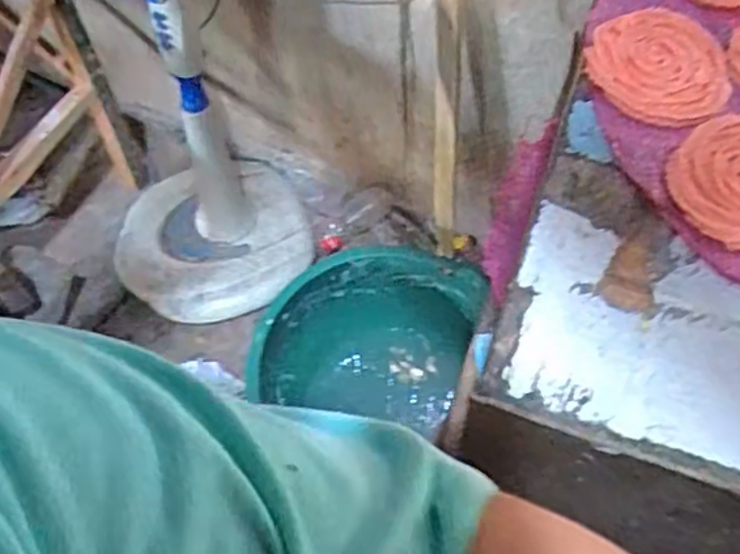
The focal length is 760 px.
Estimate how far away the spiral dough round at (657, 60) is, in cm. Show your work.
Endpoints: (584, 68), (727, 68)
Actual size ≈ 8.6 cm
Size in pixels = 727 - 584 = 143 px
Depth = focal length × actual size / size in pixels = 760 × 8.6 / 143 = 45.7 cm
